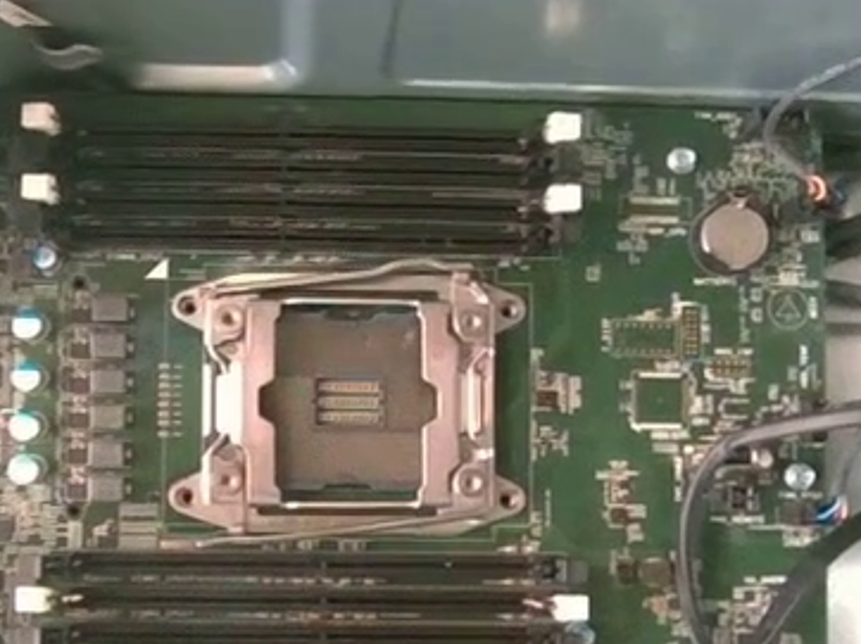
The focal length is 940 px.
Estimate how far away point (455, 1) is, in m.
0.226
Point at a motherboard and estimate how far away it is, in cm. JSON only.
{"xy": [277, 433], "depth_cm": 27.0}
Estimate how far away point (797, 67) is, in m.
0.257
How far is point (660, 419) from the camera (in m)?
0.277
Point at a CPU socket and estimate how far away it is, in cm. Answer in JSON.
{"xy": [350, 381], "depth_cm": 27.2}
